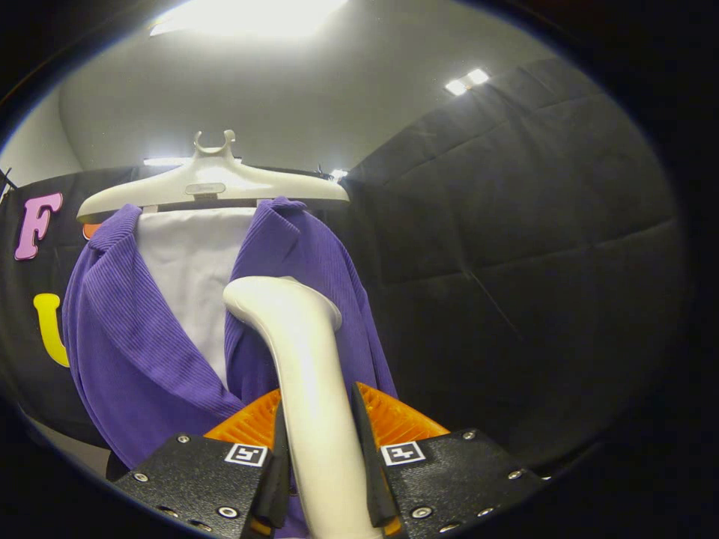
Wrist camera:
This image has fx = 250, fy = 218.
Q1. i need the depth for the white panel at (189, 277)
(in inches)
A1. 8 in

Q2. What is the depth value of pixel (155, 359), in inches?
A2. 5 in

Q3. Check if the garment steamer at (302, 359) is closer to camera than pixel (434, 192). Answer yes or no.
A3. Yes

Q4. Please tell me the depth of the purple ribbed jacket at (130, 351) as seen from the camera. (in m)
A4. 0.12 m

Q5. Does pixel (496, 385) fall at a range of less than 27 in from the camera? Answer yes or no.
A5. Yes

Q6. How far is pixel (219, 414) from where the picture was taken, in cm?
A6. 13 cm

